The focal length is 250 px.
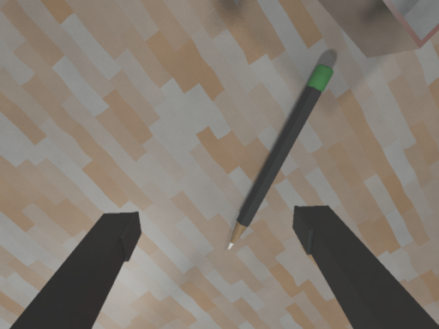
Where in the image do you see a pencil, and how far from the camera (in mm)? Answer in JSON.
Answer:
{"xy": [282, 148], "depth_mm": 154}

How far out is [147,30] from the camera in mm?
139

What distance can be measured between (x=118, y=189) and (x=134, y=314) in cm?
10.9

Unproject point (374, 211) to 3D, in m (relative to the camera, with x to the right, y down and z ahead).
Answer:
(0.113, 0.034, 0.182)

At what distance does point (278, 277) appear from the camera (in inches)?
7.70

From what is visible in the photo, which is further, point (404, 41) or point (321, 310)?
point (321, 310)

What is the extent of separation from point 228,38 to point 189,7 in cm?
2.7

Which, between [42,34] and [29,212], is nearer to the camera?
[42,34]

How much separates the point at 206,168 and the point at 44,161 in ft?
0.339

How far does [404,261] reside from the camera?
0.197 meters

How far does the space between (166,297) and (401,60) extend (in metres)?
0.231

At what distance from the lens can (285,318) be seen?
0.209 meters

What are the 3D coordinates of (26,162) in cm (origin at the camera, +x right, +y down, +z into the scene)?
(-12.3, -0.1, 15.8)

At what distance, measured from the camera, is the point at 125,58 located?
0.143 m

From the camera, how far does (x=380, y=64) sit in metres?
0.151

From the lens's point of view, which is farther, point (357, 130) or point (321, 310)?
point (321, 310)

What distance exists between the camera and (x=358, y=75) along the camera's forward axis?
15.3 cm

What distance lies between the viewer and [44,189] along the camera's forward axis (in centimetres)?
16.4
